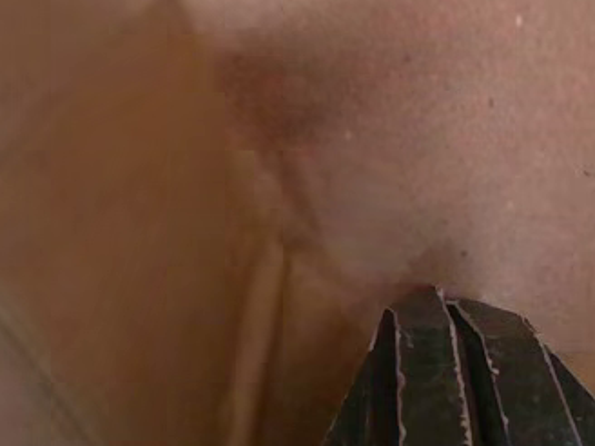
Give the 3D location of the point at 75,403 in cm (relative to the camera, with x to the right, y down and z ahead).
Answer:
(-2.0, 1.6, 6.6)

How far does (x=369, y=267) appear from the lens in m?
0.10

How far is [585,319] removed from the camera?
98 millimetres

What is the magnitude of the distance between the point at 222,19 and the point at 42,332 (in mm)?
39

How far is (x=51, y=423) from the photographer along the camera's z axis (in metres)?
0.06

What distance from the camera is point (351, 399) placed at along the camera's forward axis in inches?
2.88

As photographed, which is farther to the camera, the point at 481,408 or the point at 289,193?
the point at 289,193

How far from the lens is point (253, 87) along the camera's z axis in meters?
0.09

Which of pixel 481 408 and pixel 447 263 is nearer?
pixel 481 408

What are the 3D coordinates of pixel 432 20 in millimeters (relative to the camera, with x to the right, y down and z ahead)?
(15, -22, 77)

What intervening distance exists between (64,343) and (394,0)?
0.05m

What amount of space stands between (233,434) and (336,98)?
0.04 m

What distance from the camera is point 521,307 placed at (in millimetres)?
99

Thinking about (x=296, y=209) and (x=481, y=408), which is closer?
(x=481, y=408)

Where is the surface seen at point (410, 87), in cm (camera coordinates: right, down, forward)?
(1.3, -1.6, 8.2)

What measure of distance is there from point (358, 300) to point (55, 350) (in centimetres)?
5.2

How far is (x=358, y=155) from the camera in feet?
0.30

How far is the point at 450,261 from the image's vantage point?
9.8 cm

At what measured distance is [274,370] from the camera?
0.10 meters
